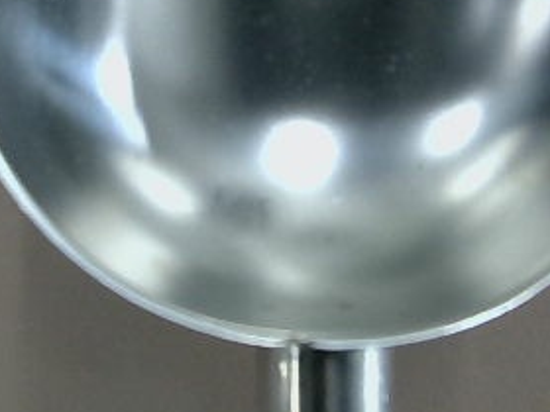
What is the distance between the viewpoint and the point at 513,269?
0.12 meters

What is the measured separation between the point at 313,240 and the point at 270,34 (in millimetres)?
30

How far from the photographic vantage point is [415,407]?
9.49 inches

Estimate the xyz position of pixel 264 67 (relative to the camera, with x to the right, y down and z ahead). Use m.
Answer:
(-0.002, -0.020, 0.128)

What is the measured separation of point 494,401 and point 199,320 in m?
0.14

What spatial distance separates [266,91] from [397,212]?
25 millimetres

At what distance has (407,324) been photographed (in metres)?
0.12

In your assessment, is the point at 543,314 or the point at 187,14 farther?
the point at 543,314

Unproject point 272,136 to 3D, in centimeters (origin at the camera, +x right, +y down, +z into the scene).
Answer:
(0.0, -1.0, 12.8)

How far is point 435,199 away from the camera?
12.6 centimetres

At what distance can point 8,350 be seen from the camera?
0.24m

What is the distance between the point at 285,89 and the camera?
0.13 metres

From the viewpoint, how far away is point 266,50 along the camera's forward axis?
0.13 meters

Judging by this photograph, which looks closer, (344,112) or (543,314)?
(344,112)

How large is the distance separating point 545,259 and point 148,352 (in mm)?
145

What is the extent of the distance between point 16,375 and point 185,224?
141 millimetres

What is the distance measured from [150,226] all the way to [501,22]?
57mm

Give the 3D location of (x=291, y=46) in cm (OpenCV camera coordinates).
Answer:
(0.2, -2.3, 12.7)

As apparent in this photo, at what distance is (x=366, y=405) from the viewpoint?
114 millimetres

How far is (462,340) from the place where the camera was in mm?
239
